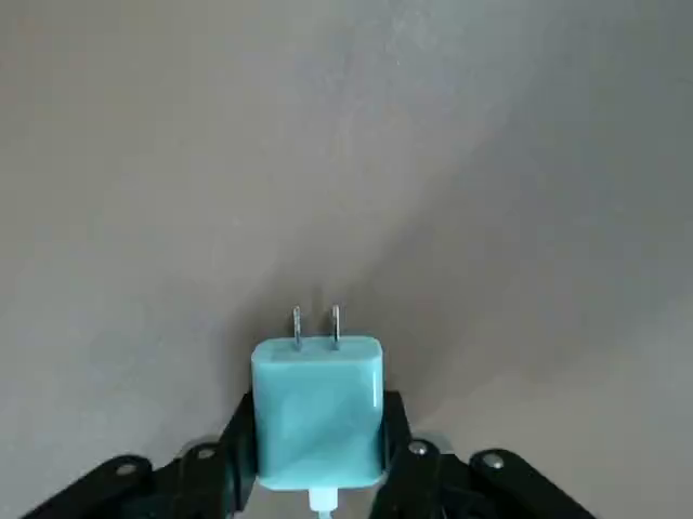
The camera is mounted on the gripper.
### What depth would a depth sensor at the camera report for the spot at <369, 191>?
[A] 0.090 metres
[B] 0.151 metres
[B] 0.151 metres

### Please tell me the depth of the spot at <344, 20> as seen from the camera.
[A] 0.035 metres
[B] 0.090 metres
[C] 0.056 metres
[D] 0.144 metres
[D] 0.144 metres

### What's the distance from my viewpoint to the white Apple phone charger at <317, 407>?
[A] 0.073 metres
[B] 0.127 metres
[B] 0.127 metres

